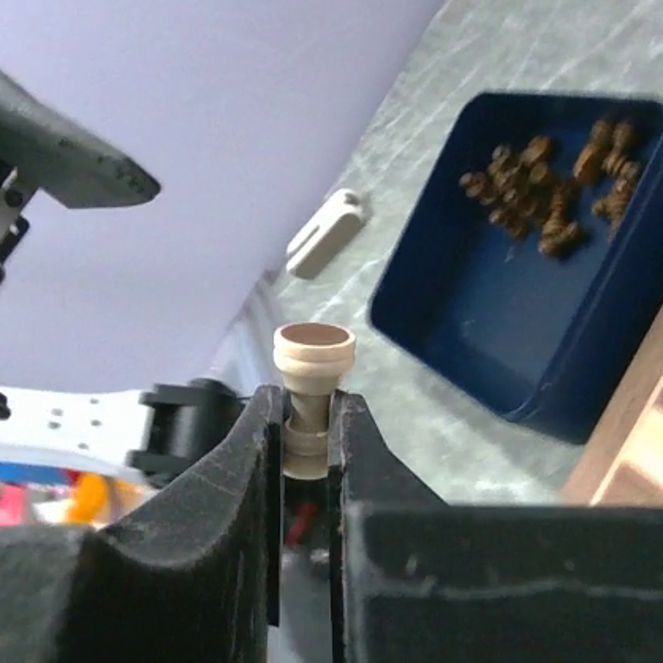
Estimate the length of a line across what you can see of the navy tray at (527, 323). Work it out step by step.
True span ≈ 20.3 cm
Edges: (460, 388), (623, 98)
Span in pixels = √((623 − 460)² + (388 − 98)²) = 333 px
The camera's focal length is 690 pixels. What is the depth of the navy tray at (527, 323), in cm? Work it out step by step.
Depth = focal length × true span / span in pixels = 690 × 20.3 / 333 = 42.1 cm
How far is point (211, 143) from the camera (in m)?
0.72
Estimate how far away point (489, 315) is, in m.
0.48
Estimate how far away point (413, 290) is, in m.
0.51
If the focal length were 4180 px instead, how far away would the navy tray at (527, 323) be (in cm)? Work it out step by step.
Depth = focal length × true span / span in pixels = 4180 × 20.3 / 333 = 254.8 cm
